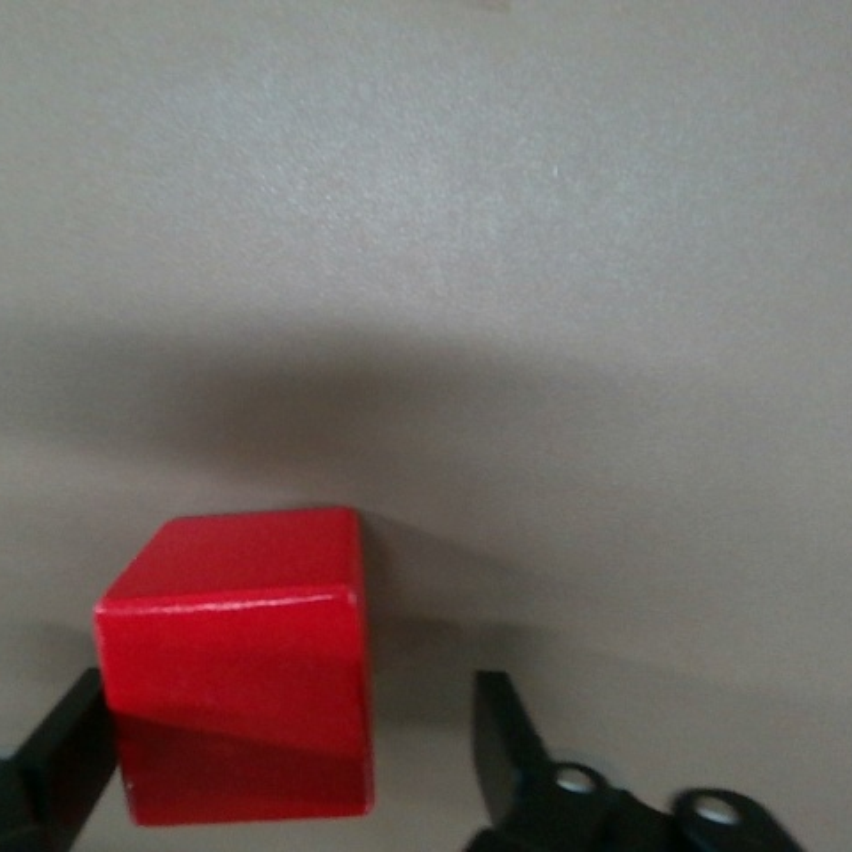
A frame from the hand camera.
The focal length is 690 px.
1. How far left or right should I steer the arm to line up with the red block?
Left: 0.4 inches.
